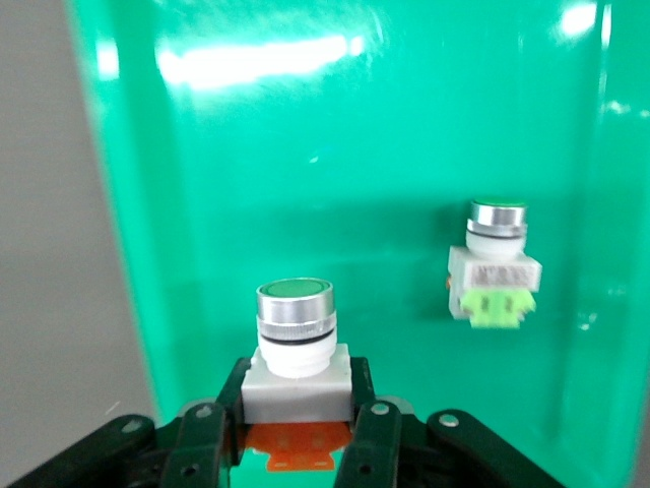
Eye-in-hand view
Input: I need to know which is nearer the camera, the surface at (574,133) or the orange block at (299,441).
Output: the orange block at (299,441)
Input: Judge whether the surface at (380,64) lies more than 10 centimetres away from the camera. (yes/no)
Output: yes
Input: Between the surface at (176,324) and the surface at (394,470), which is at greater depth?
Output: the surface at (176,324)
Input: Estimate the distance from the camera to the surface at (411,104). Round it.
Output: 20 centimetres
Input: How far is the surface at (545,186) from me, looking through this camera? Round it.
Output: 21 centimetres
Input: Tell me the distance from the camera to the surface at (592,199). Round it.
Output: 21 centimetres
